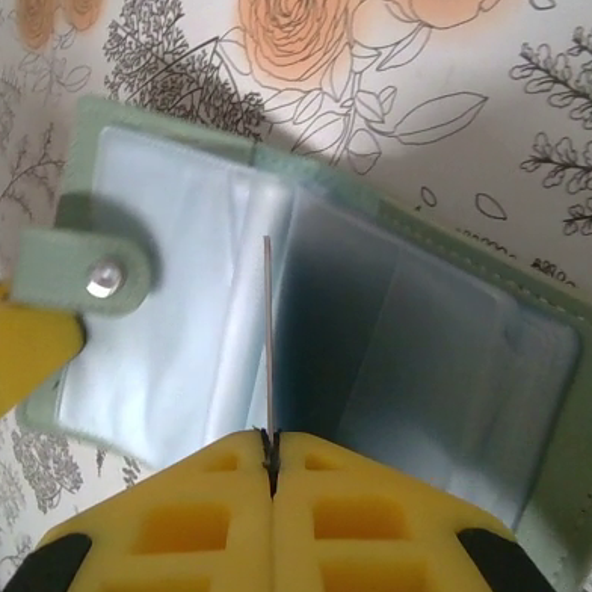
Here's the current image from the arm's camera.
The narrow grey-green strap sits 15.9 centimetres from the camera.
Measured across, the narrow grey-green strap comes to 2.2 centimetres.
A ruler laid along the narrow grey-green strap would read about 3.7 centimetres.
